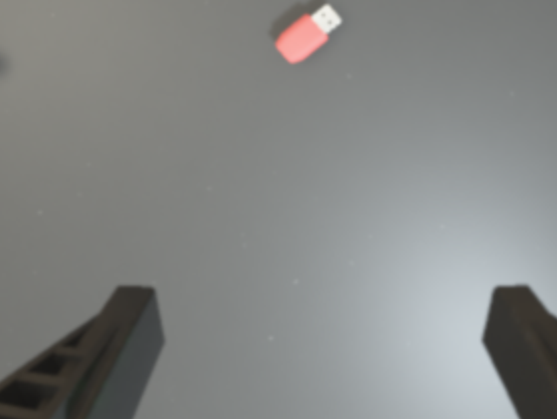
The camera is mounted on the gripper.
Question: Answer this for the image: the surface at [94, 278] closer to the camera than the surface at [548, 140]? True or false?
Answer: false

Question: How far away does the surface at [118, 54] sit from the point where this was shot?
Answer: 25.6 cm

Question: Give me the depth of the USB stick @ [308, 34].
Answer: 23.7 cm

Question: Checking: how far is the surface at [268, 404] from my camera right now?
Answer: 34.5 cm

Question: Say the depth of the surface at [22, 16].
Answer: 24.9 cm

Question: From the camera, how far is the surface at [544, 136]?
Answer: 25.4 cm

